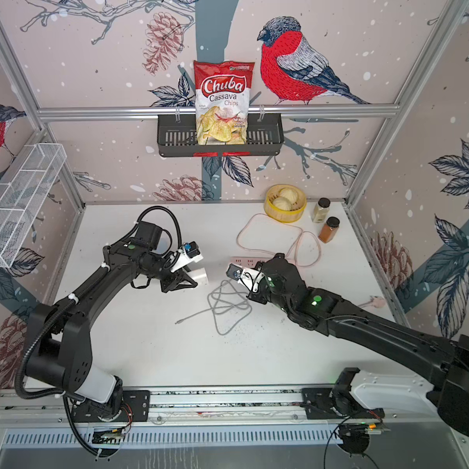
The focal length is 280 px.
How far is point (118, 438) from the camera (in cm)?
71.3
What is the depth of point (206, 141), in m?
0.891
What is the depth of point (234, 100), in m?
0.856
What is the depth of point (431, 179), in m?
0.814
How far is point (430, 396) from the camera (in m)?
0.469
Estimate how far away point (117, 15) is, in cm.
77.2
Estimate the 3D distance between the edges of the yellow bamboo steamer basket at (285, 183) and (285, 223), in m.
0.180
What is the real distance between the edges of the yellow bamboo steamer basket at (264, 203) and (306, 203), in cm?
17.9
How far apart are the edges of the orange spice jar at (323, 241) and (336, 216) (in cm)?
10.5
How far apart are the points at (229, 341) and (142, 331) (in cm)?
27.1
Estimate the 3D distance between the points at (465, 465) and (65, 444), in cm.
96.8
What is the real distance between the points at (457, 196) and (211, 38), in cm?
80.4
